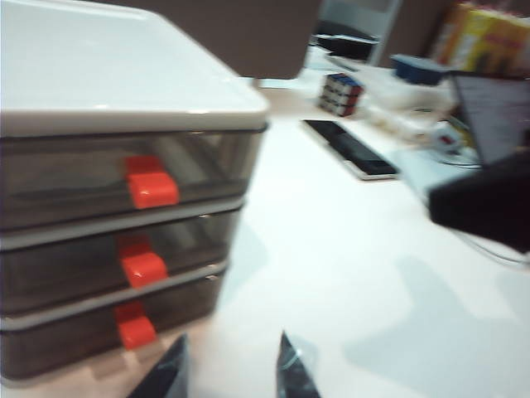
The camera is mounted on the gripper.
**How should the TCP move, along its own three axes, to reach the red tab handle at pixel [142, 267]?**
Left: 5.5 cm / down: 3.9 cm / forward: 8.0 cm

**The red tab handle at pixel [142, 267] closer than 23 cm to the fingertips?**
Yes

